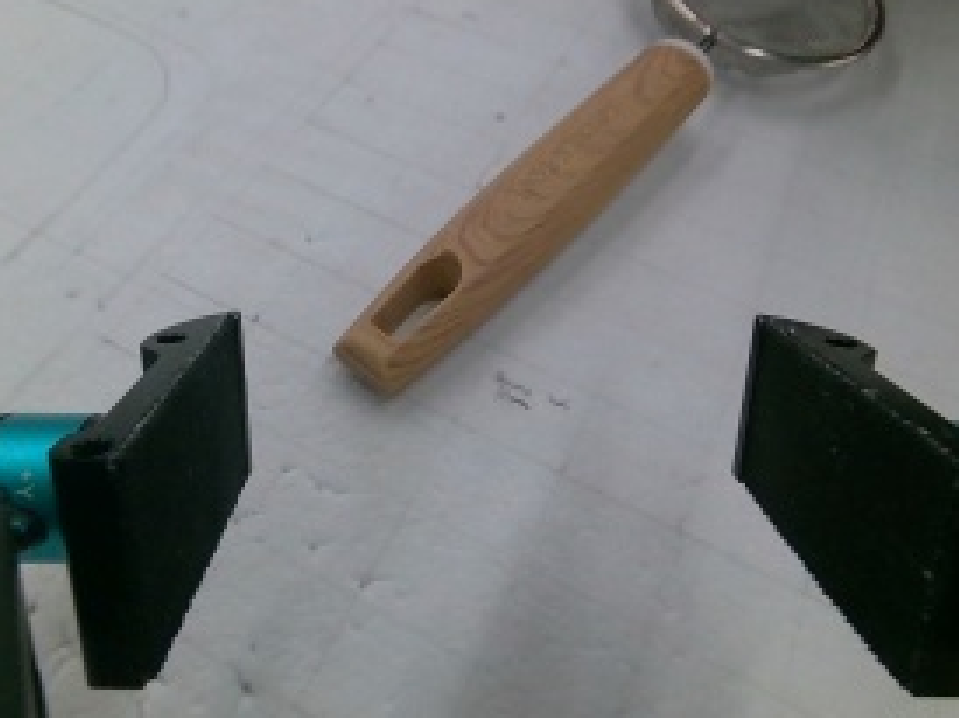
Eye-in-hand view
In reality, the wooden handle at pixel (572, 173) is 2 centimeters wide.
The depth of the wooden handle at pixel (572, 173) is 17 centimeters.
